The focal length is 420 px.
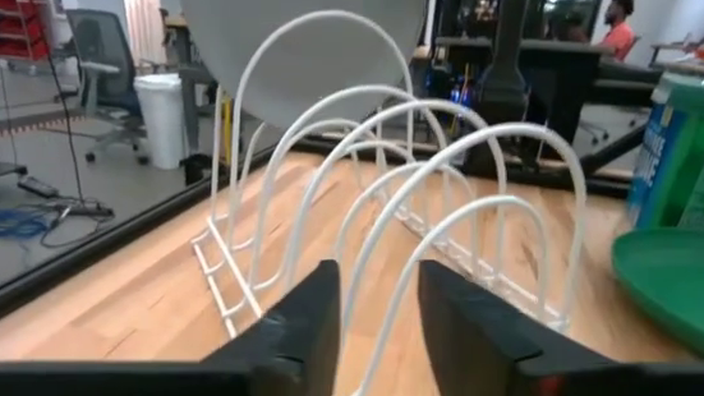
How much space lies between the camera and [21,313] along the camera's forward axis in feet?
1.099

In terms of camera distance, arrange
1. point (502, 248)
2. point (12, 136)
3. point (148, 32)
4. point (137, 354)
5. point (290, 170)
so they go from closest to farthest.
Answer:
point (137, 354) → point (502, 248) → point (290, 170) → point (12, 136) → point (148, 32)

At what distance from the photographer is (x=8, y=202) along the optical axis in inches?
88.67

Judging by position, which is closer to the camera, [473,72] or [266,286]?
[266,286]

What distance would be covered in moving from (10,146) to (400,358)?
379.6cm

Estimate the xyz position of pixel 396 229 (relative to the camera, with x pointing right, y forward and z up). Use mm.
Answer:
(57, 533, -40)

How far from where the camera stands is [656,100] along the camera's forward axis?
1.823 feet

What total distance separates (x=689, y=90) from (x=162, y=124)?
2861 millimetres

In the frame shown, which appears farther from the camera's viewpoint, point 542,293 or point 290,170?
point 290,170

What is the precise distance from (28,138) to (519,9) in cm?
407.5

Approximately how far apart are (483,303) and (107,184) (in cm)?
302.8

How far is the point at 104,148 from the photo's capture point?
10.830 feet

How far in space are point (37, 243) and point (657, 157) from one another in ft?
7.718

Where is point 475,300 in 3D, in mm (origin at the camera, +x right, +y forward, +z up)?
(24, 79, -20)

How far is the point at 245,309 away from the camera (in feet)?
1.195

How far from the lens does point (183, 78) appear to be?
2.737 m

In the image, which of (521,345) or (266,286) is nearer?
(521,345)

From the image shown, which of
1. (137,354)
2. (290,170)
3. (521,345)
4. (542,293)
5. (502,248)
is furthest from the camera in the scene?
(290,170)

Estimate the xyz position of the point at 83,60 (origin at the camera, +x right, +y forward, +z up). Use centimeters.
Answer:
(-184.2, 281.0, 94.2)

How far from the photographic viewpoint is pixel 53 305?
0.347 meters

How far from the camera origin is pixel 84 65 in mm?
2781

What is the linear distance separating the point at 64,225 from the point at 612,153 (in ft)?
7.791

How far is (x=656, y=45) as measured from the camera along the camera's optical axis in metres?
4.359
